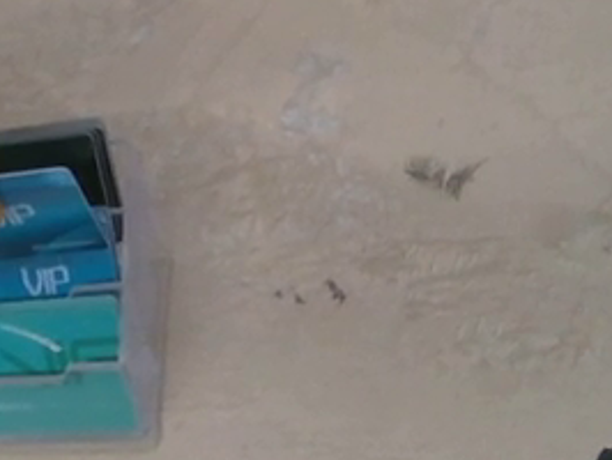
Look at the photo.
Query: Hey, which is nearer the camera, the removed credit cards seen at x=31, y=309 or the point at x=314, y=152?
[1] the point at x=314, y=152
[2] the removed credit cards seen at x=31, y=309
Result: 2
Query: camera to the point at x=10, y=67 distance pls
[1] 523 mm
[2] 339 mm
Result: 1
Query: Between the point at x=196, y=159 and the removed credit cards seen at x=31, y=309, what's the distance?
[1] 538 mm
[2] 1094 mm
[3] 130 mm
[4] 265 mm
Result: 3
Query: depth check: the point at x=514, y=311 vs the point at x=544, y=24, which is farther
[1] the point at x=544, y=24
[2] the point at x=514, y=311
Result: 1
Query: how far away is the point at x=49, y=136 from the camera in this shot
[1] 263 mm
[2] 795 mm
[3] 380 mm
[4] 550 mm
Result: 3
